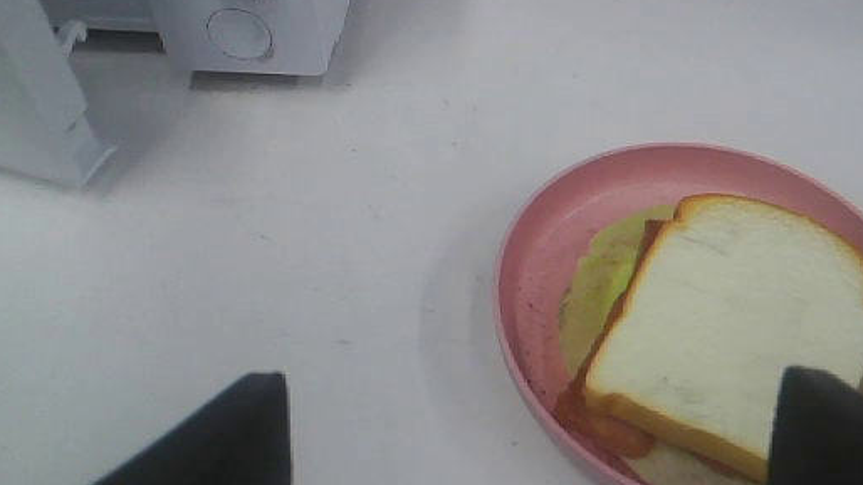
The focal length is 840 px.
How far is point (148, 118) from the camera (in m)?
0.503
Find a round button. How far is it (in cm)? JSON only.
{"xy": [239, 34], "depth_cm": 48.6}
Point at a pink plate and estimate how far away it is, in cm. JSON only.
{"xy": [617, 185], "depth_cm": 46.1}
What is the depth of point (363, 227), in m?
0.456
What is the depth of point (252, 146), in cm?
49.2
